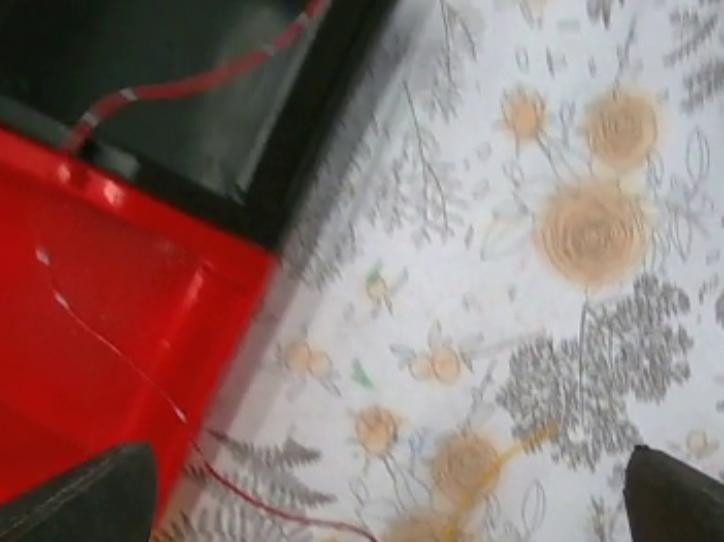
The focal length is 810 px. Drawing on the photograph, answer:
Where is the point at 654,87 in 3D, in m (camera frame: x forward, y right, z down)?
(0.320, 0.114, -0.071)

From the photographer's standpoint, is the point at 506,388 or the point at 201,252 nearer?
the point at 201,252

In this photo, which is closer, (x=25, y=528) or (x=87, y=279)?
(x=25, y=528)

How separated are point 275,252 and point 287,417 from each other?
2.80 inches

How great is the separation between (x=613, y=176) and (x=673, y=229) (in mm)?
31

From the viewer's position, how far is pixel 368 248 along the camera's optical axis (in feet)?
1.095

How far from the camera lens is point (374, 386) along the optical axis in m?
0.327

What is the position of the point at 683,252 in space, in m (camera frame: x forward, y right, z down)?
(0.310, 0.125, -0.007)

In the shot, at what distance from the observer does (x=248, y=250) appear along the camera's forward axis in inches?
11.88

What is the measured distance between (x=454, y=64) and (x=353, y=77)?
4.9 cm

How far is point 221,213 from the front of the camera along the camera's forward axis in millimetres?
293

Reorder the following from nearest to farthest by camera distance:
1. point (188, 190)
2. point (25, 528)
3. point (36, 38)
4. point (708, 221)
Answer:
point (25, 528), point (188, 190), point (708, 221), point (36, 38)

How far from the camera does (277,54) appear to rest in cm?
34.6

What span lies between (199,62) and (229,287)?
107 mm

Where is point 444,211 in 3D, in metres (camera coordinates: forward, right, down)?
(0.330, 0.033, -0.023)

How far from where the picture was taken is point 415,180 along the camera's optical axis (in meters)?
0.333

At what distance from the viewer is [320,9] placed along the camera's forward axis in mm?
300

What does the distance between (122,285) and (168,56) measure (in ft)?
0.321

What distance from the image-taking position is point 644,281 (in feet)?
1.024

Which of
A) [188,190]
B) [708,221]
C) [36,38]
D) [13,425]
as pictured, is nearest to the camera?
[188,190]

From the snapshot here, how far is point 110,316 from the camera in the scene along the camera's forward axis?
34.9 cm

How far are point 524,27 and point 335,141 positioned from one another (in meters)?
0.088

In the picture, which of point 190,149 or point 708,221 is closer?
point 708,221
